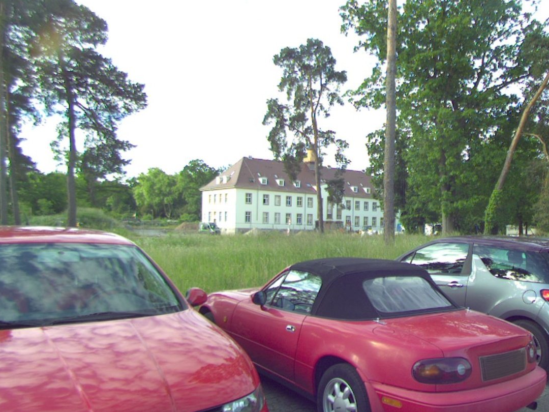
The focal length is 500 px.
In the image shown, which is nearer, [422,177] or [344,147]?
[422,177]

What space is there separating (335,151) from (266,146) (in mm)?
7571

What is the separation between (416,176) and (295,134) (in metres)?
15.7

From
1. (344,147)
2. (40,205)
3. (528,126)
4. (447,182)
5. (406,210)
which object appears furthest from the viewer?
(40,205)

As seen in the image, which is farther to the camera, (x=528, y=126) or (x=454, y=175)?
(x=454, y=175)

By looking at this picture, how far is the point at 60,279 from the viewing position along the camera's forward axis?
4.96 meters

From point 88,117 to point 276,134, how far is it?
19197 millimetres

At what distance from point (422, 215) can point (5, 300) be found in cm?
7016

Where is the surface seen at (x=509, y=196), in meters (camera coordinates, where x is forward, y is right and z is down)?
(43.10, 21.23, -0.88)

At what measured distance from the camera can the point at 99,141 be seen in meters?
46.4

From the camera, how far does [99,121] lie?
47.9 meters

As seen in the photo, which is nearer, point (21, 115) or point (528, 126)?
point (528, 126)

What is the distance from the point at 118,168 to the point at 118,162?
464mm

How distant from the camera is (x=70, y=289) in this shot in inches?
168

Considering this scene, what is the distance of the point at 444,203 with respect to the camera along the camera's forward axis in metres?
42.9

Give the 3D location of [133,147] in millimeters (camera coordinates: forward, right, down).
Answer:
(47997, -12311, -4933)

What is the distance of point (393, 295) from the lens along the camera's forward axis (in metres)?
4.18

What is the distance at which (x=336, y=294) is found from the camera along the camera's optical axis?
12.8ft

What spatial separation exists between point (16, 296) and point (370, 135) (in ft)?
234

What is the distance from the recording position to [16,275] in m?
4.84

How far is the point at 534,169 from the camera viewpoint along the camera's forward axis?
3955cm

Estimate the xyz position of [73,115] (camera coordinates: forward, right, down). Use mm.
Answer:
(41169, -14802, -6491)

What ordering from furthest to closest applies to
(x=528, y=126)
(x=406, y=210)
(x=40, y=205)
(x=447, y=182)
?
(x=40, y=205) → (x=406, y=210) → (x=447, y=182) → (x=528, y=126)
